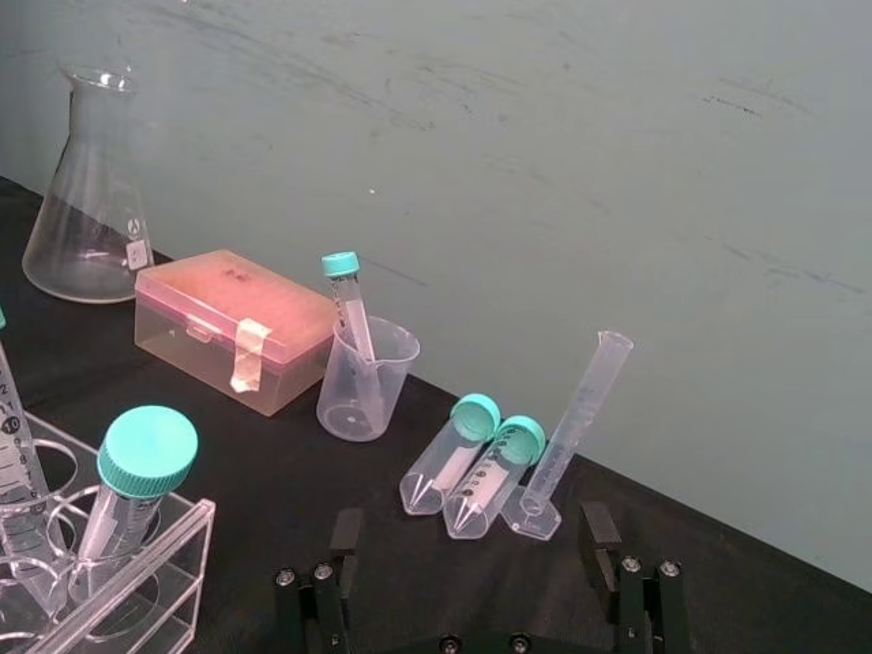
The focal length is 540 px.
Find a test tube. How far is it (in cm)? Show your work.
Location: (480, 496)
Edge pixels: (474, 465), (511, 491)
Span in the image = sqrt((511 - 474)^2 + (491 - 465)^2) = 45 px
True span: about 2.8 cm
Distance = focal length * true span / span in the image = 540 * 2.8 / 45 = 33.6 cm
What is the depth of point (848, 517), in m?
0.610
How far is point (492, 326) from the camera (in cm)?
68.8
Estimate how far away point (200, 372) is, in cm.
35.0
